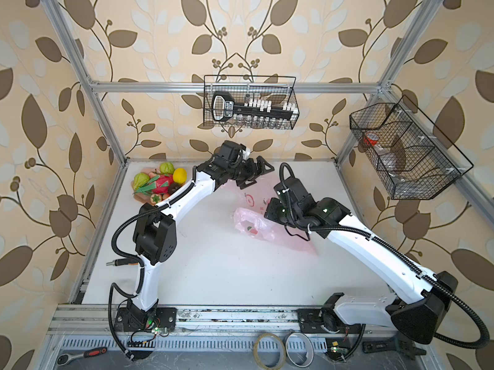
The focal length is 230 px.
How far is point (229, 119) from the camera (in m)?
0.899
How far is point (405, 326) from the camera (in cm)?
43.8
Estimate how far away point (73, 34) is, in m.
0.805
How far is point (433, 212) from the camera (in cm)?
72.9
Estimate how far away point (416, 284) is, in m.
0.402
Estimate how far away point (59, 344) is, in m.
0.716
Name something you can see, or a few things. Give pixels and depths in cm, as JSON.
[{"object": "green fruit", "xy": [140, 178], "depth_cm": 103.9}, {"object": "black adjustable wrench", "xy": [403, 345], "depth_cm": 70.1}, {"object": "black socket tool set", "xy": [255, 111], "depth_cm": 84.5}, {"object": "red handled ratchet wrench", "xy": [62, 359], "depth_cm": 68.3}, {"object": "red capped plastic bottle", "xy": [372, 140], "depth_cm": 82.0}]
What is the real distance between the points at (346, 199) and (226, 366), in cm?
84.7
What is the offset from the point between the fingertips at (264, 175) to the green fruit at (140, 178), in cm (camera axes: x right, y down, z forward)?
-52.4, 0.6, 20.3
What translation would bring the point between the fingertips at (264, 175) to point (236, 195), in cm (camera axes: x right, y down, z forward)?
-9.0, 8.0, 15.7
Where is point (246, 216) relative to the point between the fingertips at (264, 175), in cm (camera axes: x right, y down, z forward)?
-8.6, 13.0, -13.7
